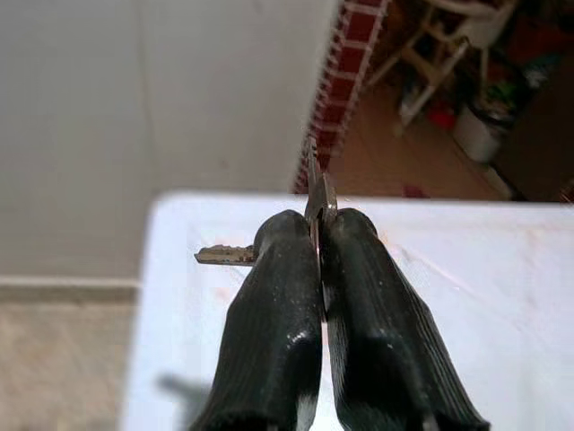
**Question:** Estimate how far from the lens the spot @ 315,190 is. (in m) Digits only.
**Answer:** 0.106

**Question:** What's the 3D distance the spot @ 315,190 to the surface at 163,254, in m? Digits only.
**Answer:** 0.152

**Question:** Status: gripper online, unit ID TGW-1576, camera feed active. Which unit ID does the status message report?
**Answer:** TGW-1576

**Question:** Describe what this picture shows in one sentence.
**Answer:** Two black gripper fingers pinch a thin metal item above a white surface, with a pale wall and a cluttered brown floor area in the background.

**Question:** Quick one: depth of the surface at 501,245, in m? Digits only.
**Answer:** 0.298

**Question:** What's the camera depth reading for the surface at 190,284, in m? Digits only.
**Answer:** 0.214

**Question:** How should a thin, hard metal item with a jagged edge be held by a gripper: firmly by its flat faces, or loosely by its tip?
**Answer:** Firmly, by its flat faces

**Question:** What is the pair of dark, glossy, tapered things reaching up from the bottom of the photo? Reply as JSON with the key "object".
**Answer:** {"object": "gripper fingers"}

